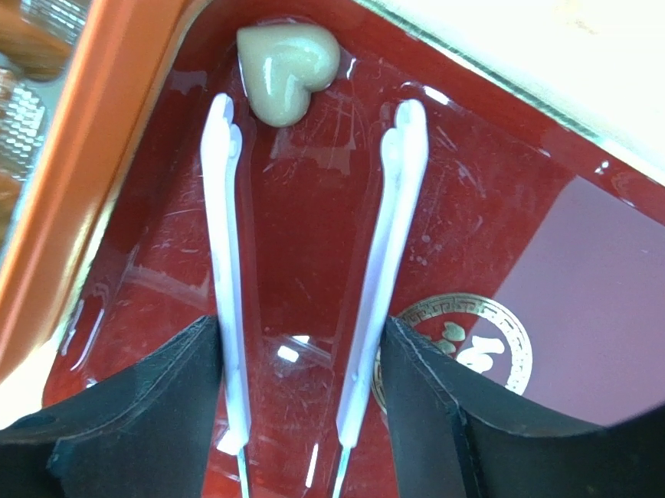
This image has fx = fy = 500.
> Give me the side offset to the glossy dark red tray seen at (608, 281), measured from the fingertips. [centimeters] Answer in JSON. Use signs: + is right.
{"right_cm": 10.1}
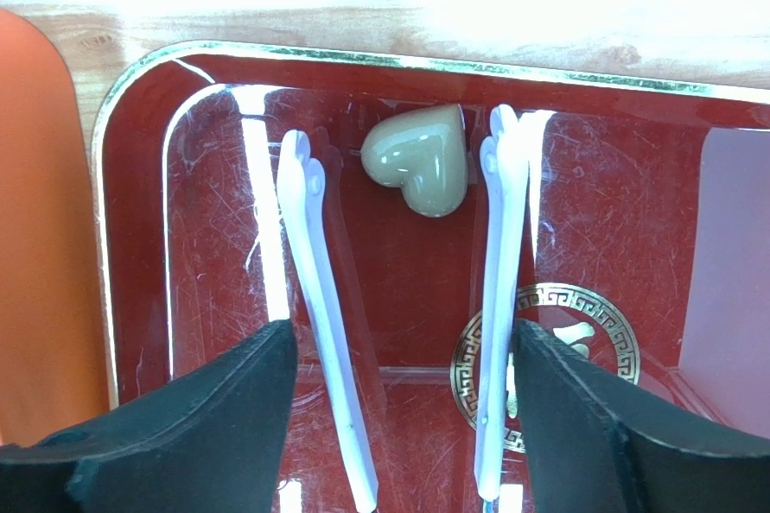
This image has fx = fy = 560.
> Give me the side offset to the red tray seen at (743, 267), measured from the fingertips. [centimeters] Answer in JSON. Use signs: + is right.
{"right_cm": 9.6}
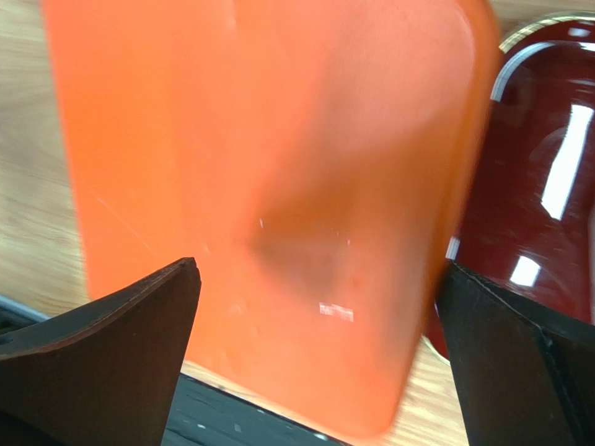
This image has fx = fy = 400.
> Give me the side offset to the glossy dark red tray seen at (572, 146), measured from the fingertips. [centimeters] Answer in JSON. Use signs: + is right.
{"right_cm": 11.3}
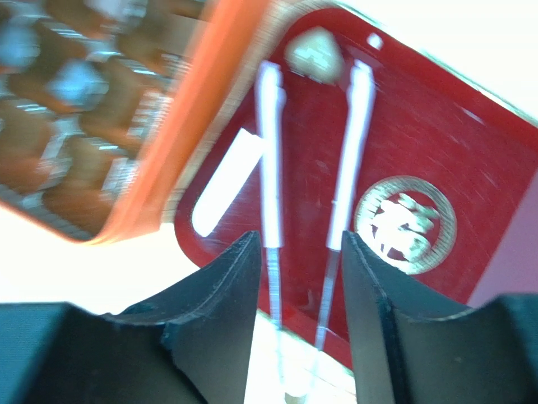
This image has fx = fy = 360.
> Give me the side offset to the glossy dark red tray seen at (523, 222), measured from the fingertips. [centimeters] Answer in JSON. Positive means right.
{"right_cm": 12.8}
